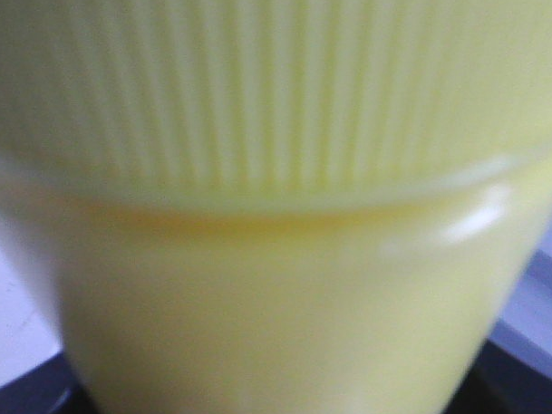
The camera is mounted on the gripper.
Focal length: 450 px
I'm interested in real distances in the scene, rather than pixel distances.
(1) What is the direct line distance between the spot at (259, 343) and the spot at (262, 221)?
Solution: approx 2.6 centimetres
(2) Checking: how far is the spot at (411, 276) from my camera right now?
Solution: About 7.2 centimetres from the camera.
(3) Which one is more in the foreground, the spot at (51, 274) or the spot at (468, 202)?
Solution: The spot at (51, 274) is the nearer one.
(4) The spot at (344, 51) — depth?
Solution: Depth: 7.9 centimetres.
(5) Depth of the spot at (259, 343) from the viewer?
Solution: Its depth is about 8.4 centimetres.
